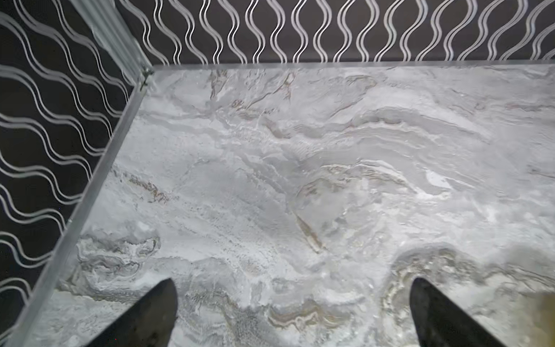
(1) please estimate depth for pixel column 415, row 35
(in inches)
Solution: 16.6 inches or so.
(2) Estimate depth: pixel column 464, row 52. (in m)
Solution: Looks like 0.433 meters.
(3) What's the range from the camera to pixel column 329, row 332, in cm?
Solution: About 25.0 centimeters.
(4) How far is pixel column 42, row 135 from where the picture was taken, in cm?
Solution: The depth is 35.7 centimeters.
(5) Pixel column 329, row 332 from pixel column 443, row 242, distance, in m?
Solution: Around 0.166 meters.
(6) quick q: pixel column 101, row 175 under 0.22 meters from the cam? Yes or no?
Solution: No
